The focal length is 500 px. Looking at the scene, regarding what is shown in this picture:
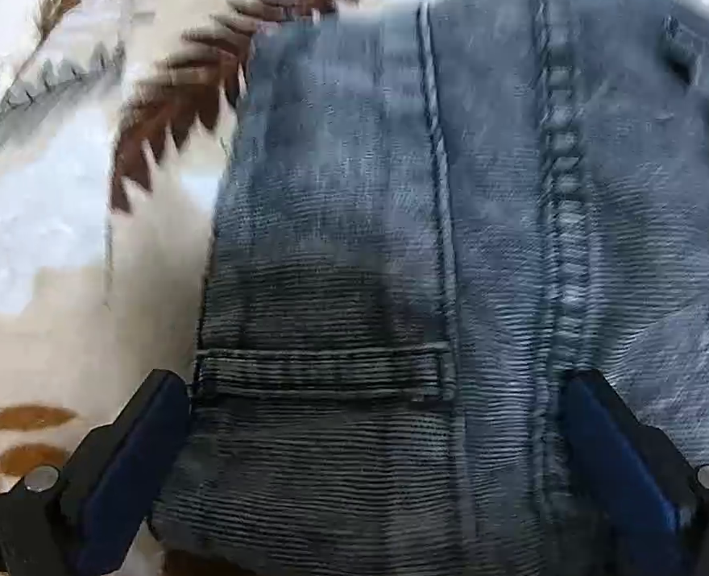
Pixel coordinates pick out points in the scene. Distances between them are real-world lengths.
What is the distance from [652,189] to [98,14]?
30.6 cm

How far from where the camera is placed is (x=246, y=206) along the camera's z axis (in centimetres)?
13.9

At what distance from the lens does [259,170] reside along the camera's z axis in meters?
0.143

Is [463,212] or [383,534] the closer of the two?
[383,534]

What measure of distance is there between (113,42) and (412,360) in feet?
0.777

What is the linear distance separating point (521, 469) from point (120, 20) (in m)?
0.285

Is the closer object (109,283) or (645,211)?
(645,211)

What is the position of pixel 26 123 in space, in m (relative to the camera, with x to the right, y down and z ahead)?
(-0.171, -0.080, 0.205)

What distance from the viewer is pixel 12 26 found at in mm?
235

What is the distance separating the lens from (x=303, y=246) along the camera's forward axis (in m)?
0.125

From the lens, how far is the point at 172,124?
161mm

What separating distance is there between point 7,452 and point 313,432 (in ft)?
0.392

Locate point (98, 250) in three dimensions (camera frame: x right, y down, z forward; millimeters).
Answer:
(-92, -11, 160)

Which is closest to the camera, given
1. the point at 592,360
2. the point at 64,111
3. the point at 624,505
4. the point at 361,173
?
the point at 624,505

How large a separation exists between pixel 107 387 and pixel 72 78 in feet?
0.569

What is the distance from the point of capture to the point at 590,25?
122 mm

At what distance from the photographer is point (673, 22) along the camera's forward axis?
12.5 centimetres

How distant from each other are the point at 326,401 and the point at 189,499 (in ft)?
0.130

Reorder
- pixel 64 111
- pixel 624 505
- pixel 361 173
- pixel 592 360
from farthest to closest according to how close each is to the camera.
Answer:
pixel 64 111 > pixel 361 173 > pixel 592 360 > pixel 624 505

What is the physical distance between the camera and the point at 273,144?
0.470 feet

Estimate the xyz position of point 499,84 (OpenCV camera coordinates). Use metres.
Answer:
(0.040, -0.055, 0.122)

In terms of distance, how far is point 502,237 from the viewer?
111 mm

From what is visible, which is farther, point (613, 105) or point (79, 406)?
point (79, 406)
